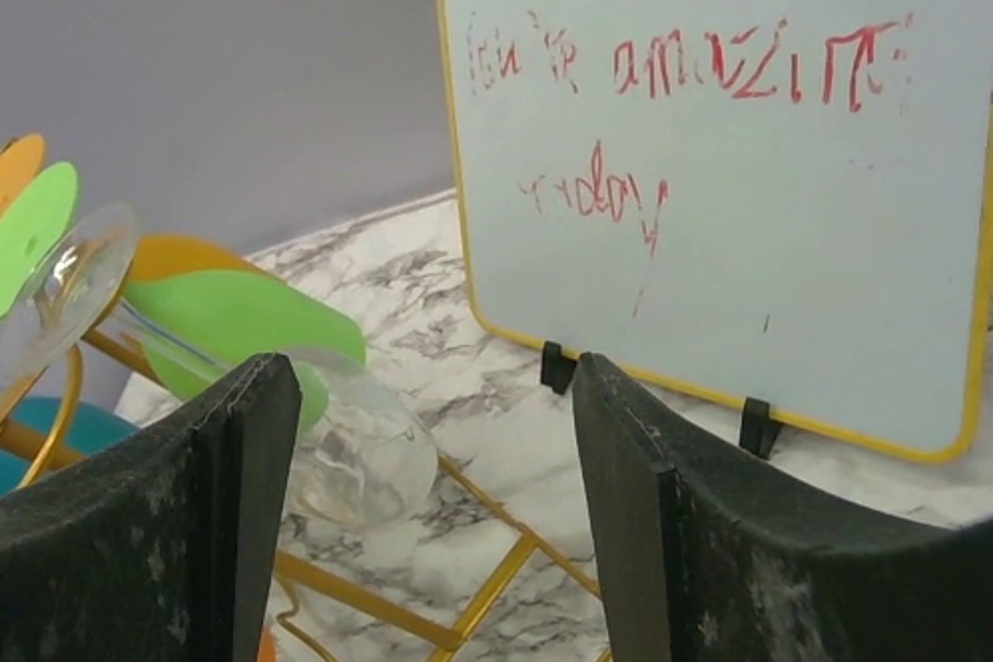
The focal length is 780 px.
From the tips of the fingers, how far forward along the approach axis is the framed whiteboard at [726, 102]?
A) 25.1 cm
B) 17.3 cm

A

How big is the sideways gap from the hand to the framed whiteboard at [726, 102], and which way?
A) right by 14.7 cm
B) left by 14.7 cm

A

